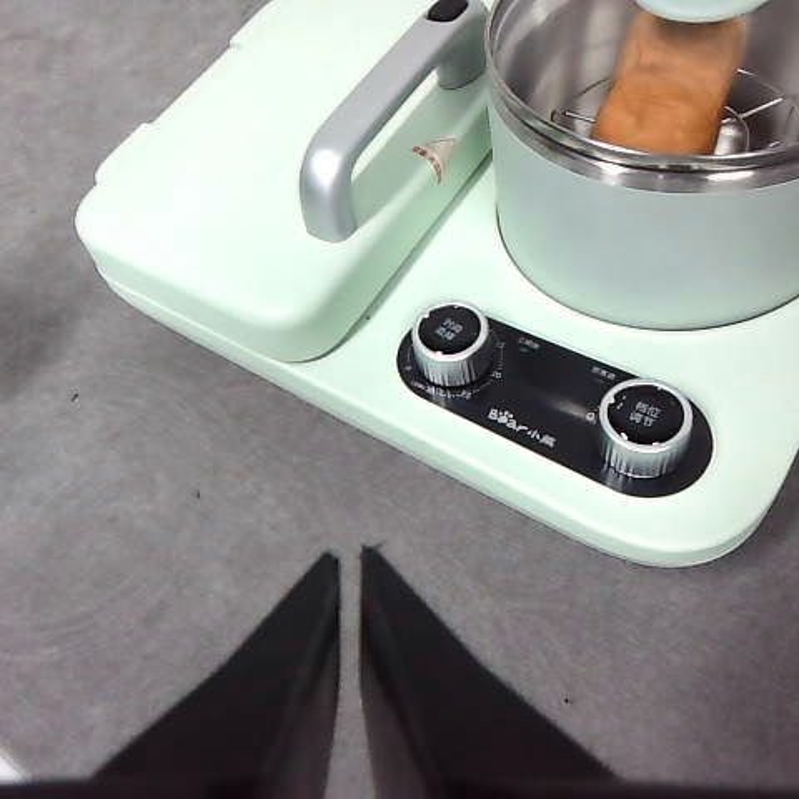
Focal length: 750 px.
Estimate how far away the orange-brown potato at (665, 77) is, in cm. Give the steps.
Actual span ≈ 4.4 cm
Opposite edges: (616, 61), (726, 98)
Span in the image = √((726 − 616)² + (98 − 61)²) = 116 px
Depth = focal length × actual span ÷ span in the image = 750 × 4.4 ÷ 116 = 28.4 cm
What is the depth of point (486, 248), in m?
0.360
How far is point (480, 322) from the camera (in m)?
0.316
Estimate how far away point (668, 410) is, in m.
0.279
